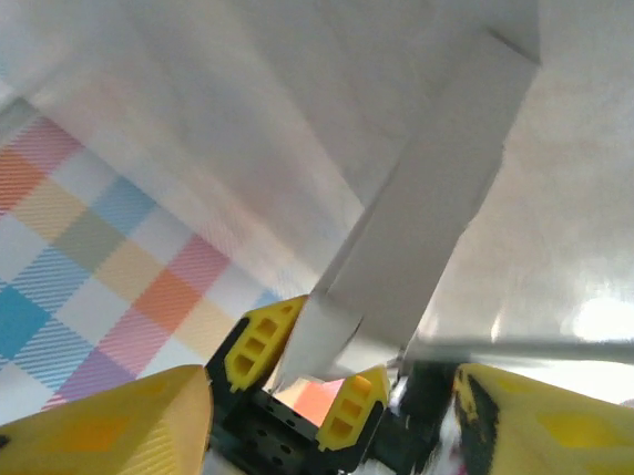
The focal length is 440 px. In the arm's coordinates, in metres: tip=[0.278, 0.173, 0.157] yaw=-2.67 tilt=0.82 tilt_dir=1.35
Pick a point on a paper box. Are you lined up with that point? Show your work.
Paper box: at (440, 210)
Going straight down, the gripper lands at: (566, 15)
Gap right in the image ≈ -0.003 m
Gap up in the image ≈ -0.025 m
Image right, in the arm's axes = (cos(yaw), sin(yaw)) = (cos(-2.67), sin(-2.67)) = (-0.891, -0.454)
Image up, in the arm's axes = (-sin(yaw), cos(yaw)) = (0.454, -0.891)
Move = gap right × image right + gap up × image up = -0.003 × (-0.891, -0.454) + (-0.025) × (0.454, -0.891) = (-0.009, 0.024) m
New position = tip + move = (0.278, 0.173) + (-0.009, 0.024) = (0.269, 0.197) m
Length of the move = √((-0.009)² + 0.024²) = 0.026 m
Lined up (within 0.02 m)? 0.026 ≥ 0.02, so no
